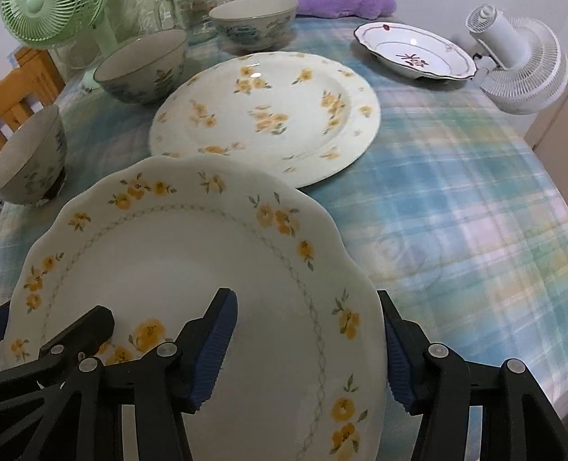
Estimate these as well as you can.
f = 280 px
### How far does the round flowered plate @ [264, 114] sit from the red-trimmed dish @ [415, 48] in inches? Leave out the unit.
11.2

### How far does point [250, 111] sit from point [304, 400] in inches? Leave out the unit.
9.8

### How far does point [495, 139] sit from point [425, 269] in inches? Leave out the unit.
7.8

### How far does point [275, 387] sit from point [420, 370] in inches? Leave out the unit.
2.6

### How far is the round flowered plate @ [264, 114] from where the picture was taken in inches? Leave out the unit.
10.0

